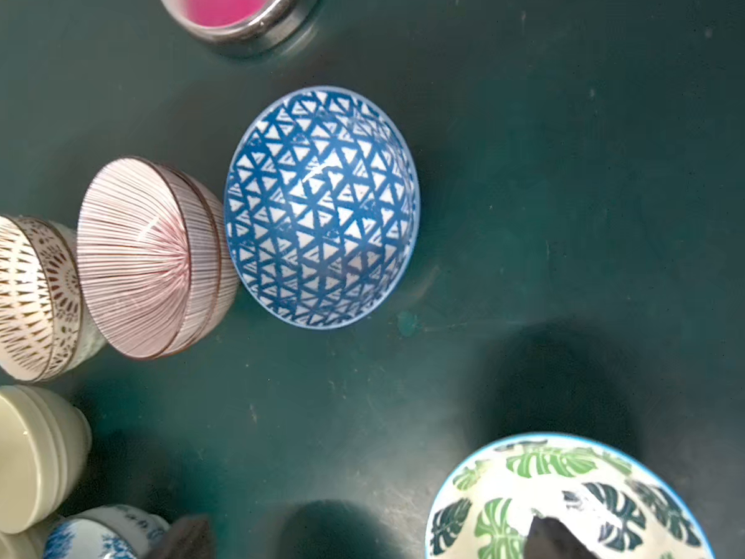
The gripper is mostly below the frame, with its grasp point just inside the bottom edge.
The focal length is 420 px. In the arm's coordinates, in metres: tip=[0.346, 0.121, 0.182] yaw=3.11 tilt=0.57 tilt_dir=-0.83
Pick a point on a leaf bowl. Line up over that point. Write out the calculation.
Leaf bowl: at (531, 476)
Going straight down, the gripper lands at: (471, 381)
Error right in the image ≈ 0.035 m
Error up in the image ≈ -0.043 m
Image right, in the arm's axes = (cos(yaw), sin(yaw)) = (cos(3.11), sin(3.11)) = (-1.000, 0.032)
Image up, in the arm's axes = (-sin(yaw), cos(yaw)) = (-0.032, -1.000)
Move = error right × image right + error up × image up = 0.035 × (-1.000, 0.032) + (-0.043) × (-0.032, -1.000) = (-0.034, 0.044) m
New position = tip + move = (0.346, 0.121) + (-0.034, 0.044) = (0.312, 0.165) m
Length of the move = √((-0.034)² + 0.044²) = 0.056 m
Already lined up (within 0.02 m)? 0.056 ≥ 0.02, so no
